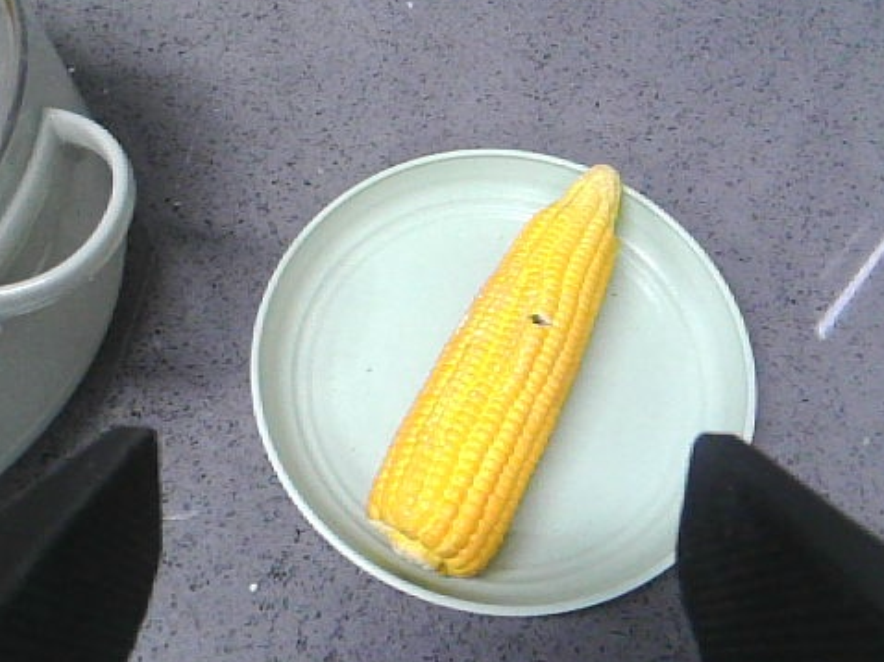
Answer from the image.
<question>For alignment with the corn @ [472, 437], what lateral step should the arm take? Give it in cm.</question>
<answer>1.7 cm to the right</answer>
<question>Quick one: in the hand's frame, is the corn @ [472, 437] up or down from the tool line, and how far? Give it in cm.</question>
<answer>9.7 cm down</answer>
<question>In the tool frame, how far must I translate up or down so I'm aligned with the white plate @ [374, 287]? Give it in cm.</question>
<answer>7.7 cm down</answer>
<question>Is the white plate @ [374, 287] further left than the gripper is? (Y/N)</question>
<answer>Y</answer>
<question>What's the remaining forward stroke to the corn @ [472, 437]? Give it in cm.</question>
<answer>17.2 cm</answer>
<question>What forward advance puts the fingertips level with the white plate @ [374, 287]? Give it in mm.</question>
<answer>261 mm</answer>
